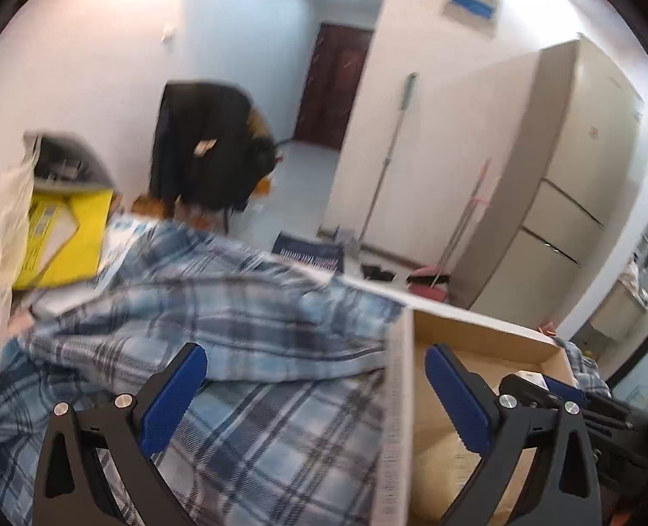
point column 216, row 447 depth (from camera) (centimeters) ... 12.0
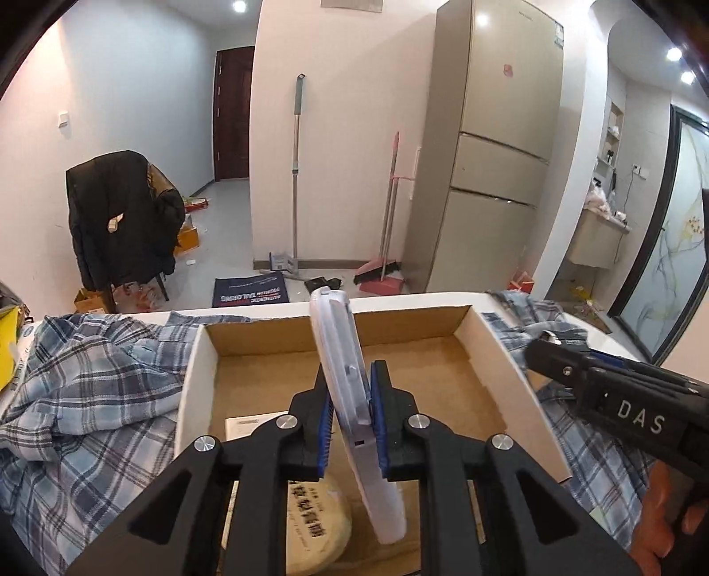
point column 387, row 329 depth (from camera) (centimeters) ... 23.5
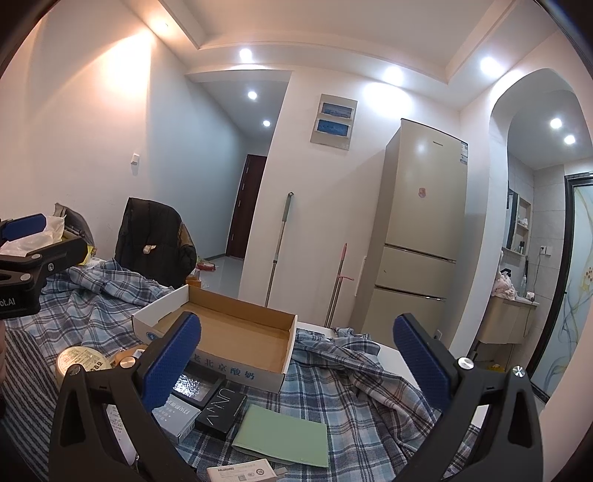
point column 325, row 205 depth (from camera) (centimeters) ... 174.3
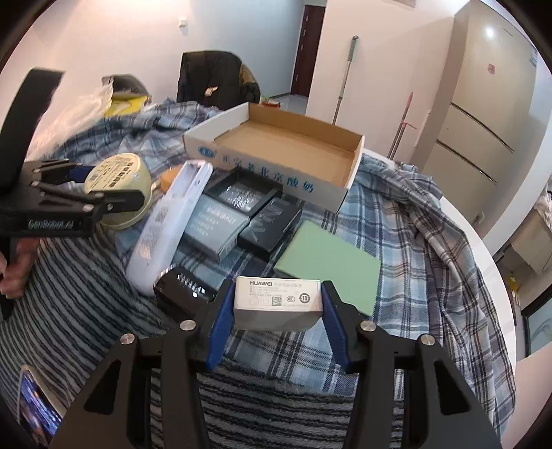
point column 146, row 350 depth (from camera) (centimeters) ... 6.1
